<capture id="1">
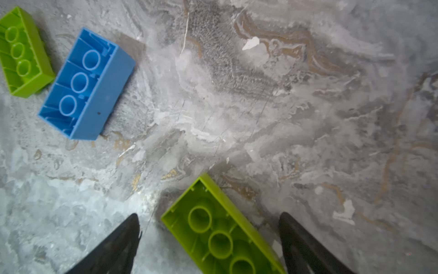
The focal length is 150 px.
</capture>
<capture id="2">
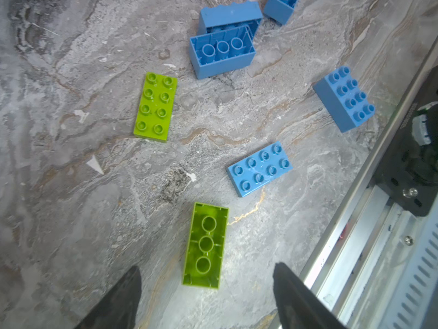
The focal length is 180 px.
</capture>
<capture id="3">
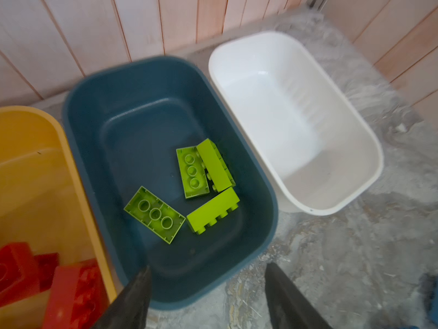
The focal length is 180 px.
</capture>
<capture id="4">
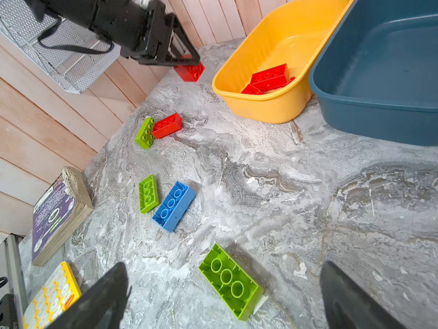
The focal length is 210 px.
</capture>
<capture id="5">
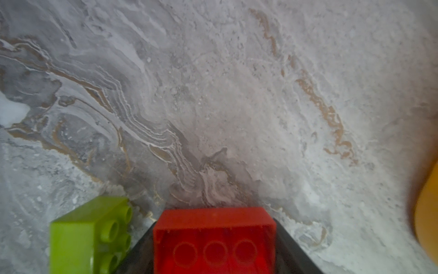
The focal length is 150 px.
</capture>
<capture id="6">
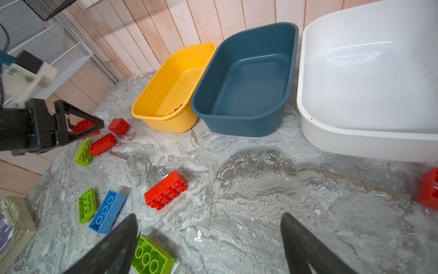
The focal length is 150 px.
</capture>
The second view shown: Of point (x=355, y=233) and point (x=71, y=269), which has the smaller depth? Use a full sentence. Of point (x=355, y=233) and point (x=71, y=269), the shallower in depth is point (x=71, y=269).
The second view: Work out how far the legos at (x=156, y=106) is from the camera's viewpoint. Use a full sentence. The picture puts the legos at (x=156, y=106) at a depth of 0.182 m.
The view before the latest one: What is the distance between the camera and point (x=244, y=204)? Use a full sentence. From where the picture was taken, point (x=244, y=204) is about 0.105 m away.
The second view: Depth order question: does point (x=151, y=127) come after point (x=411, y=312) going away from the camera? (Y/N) N
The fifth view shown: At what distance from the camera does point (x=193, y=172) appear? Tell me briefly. In camera coordinates, point (x=193, y=172) has a depth of 0.102 m.
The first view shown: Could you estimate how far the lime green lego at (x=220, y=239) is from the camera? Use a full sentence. The lime green lego at (x=220, y=239) appears at a camera distance of 0.088 m.
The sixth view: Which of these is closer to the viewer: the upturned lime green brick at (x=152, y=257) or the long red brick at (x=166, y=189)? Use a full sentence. Between the upturned lime green brick at (x=152, y=257) and the long red brick at (x=166, y=189), the lens is nearest to the upturned lime green brick.
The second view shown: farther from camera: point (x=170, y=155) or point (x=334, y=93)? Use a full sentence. Between point (x=170, y=155) and point (x=334, y=93), the object deeper in the scene is point (x=334, y=93).
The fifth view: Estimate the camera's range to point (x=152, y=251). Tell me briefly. Point (x=152, y=251) is at a depth of 0.070 m.
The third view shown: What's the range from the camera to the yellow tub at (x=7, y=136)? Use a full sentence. From the lens, the yellow tub at (x=7, y=136) is about 0.182 m away.
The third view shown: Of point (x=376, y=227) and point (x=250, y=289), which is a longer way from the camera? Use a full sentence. Between point (x=376, y=227) and point (x=250, y=289), the object deeper in the scene is point (x=376, y=227).
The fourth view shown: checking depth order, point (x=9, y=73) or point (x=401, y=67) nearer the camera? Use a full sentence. Looking at point (x=9, y=73) and point (x=401, y=67), what sits nearer the lens is point (x=401, y=67).
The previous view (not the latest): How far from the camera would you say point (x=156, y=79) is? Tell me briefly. The z-distance from the camera to point (x=156, y=79) is 0.099 m.
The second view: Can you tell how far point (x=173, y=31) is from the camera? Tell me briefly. The camera depth at point (x=173, y=31) is 0.210 m.
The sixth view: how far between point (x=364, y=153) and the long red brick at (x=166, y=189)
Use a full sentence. Between point (x=364, y=153) and the long red brick at (x=166, y=189), the distance is 0.276 m.
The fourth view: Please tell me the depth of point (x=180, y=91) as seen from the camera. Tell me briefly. Looking through the camera, point (x=180, y=91) is about 0.578 m away.
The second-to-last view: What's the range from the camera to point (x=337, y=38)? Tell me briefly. The picture puts point (x=337, y=38) at a depth of 0.107 m.
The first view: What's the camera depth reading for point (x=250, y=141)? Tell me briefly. Measured from the camera, point (x=250, y=141) is 0.106 m away.
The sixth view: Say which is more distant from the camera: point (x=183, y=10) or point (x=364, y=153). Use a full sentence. Between point (x=183, y=10) and point (x=364, y=153), the object deeper in the scene is point (x=183, y=10).
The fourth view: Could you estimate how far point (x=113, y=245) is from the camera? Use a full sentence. The estimated depth of point (x=113, y=245) from the camera is 0.359 m.
